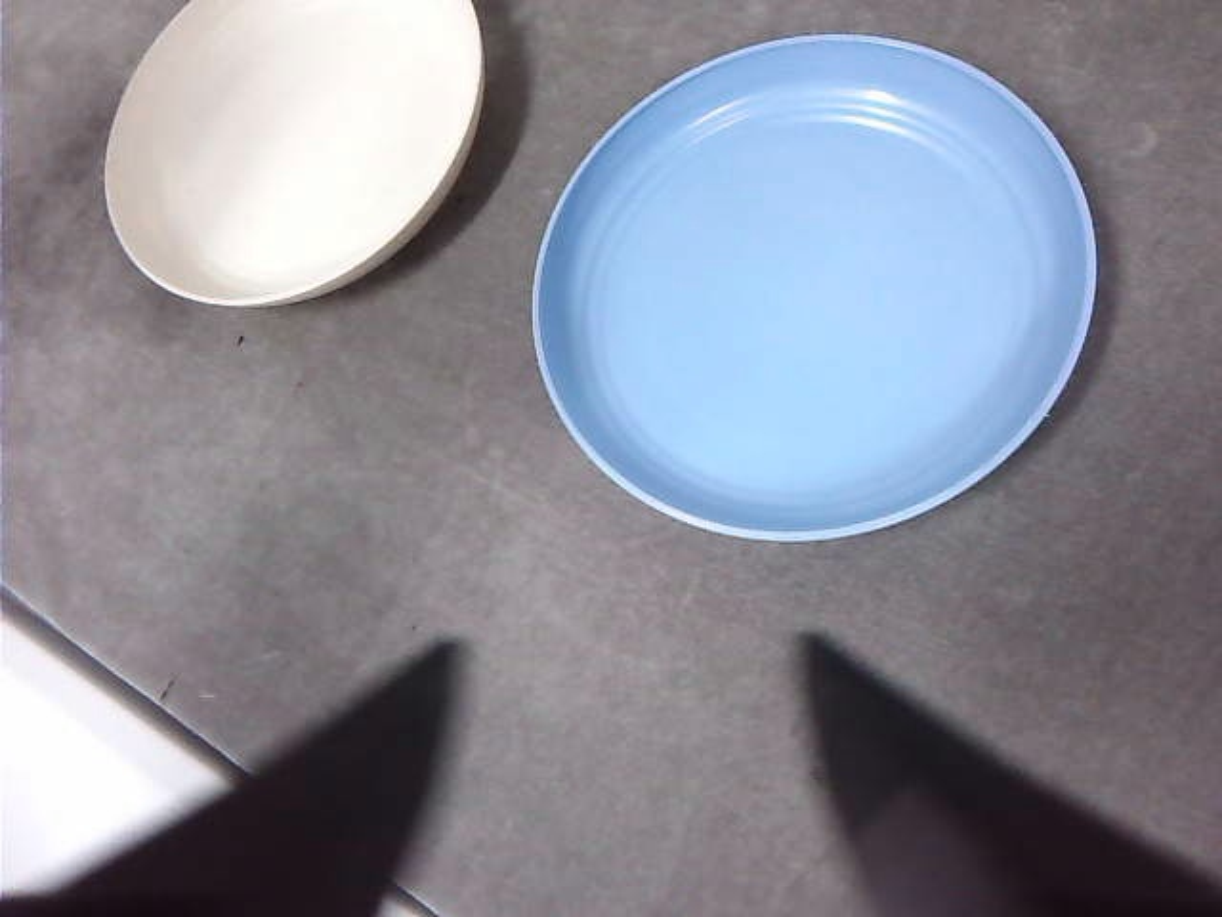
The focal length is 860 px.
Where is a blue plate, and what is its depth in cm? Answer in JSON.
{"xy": [818, 281], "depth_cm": 33.4}
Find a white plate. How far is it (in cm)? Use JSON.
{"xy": [293, 144], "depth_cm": 41.6}
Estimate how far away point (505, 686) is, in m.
0.326
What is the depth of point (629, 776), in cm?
30.5
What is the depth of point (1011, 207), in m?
0.316
